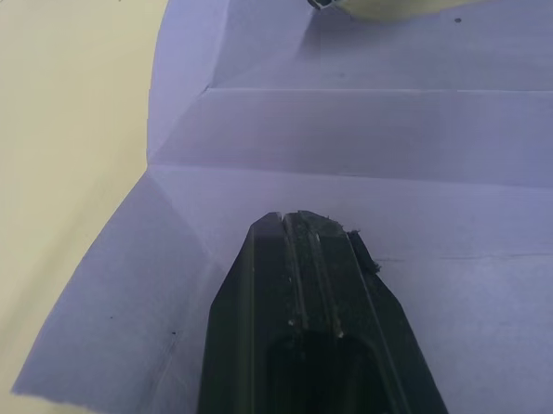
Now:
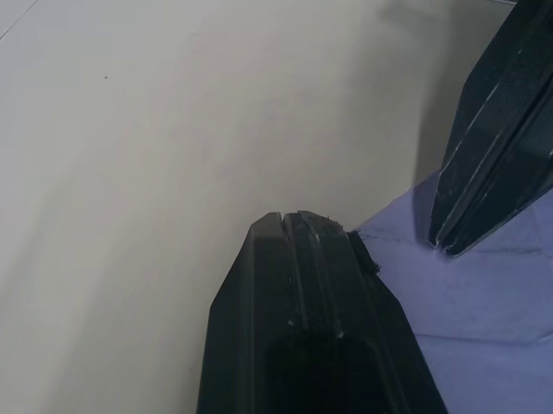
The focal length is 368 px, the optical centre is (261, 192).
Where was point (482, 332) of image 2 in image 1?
[359, 166]
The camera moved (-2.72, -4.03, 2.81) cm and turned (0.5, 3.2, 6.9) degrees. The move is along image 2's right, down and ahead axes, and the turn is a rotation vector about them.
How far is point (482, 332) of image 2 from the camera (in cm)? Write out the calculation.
Match in image 1: (359, 166)
Lens distortion: small
Corrected for the turn = (359, 166) rotated by (-0.5, -3.2, -6.9) degrees = (334, 159)
Parallax in y = 159 - 332 = -173 px
Pixels from centre = 159 - 192 = -33 px
Depth = (focal length · move down - pixels from centre · move ahead) / parallax = (368 · (-4.03) - (-33) · 2.81) / (-173) = (-1483.04 - (-92.73)) / (-173) = -1390.31 / (-173) = 8.0 cm
